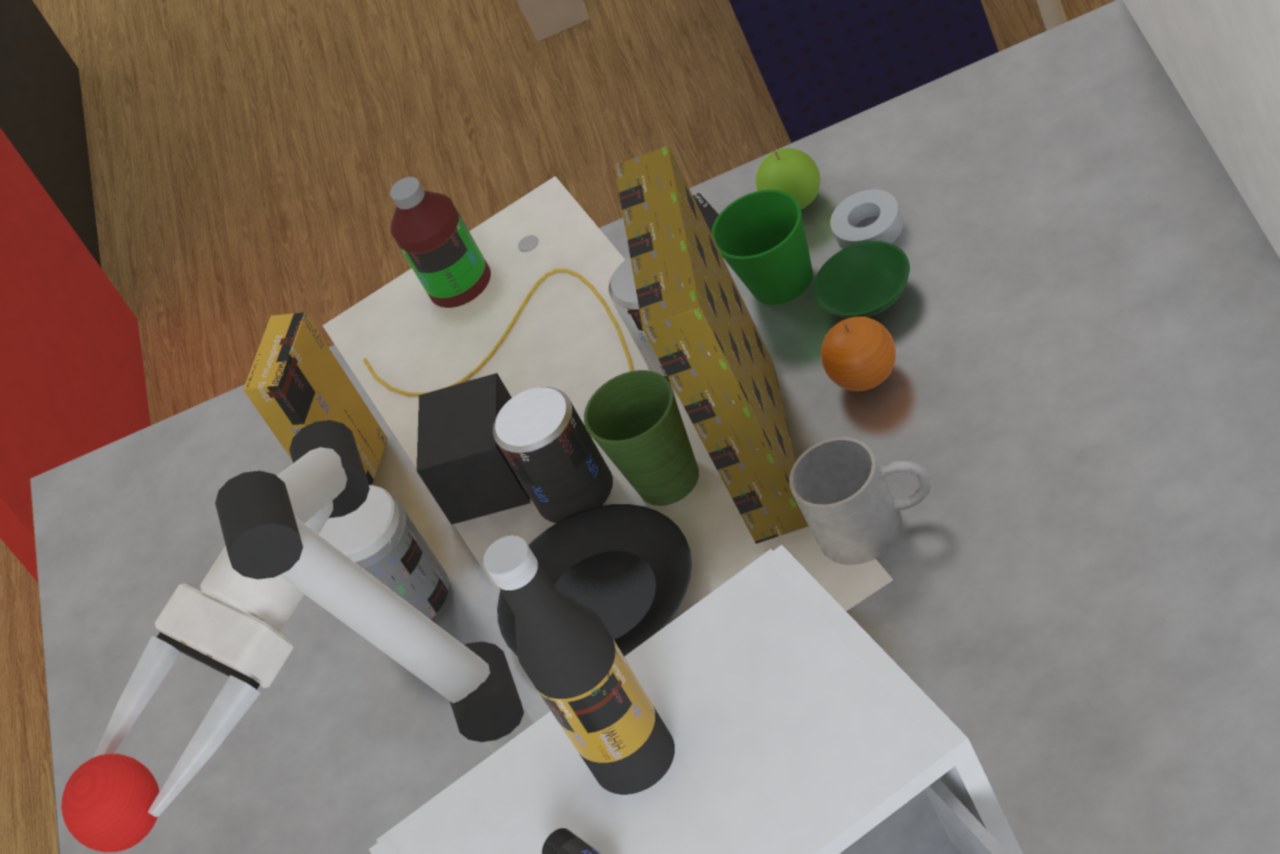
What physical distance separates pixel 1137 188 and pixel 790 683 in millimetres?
783

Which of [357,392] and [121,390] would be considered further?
[121,390]

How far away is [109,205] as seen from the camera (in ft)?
14.56

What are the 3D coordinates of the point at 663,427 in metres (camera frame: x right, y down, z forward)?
(0.020, 0.000, 2.339)

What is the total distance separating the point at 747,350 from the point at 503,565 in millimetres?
659

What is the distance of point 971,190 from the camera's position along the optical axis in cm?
253.3

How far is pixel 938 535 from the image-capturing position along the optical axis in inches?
89.74

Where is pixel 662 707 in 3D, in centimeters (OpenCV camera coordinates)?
(1.6, 19.4, 189.7)

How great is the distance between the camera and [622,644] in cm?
231.0

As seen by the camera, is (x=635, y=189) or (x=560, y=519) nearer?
(x=635, y=189)

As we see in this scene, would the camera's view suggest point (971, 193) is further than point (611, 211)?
No

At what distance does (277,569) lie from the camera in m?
1.98

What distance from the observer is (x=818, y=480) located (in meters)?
2.31

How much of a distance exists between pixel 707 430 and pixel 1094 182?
0.49 m

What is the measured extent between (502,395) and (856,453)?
0.36 m

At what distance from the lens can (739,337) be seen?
7.570ft

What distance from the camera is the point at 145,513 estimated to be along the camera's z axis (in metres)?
2.65
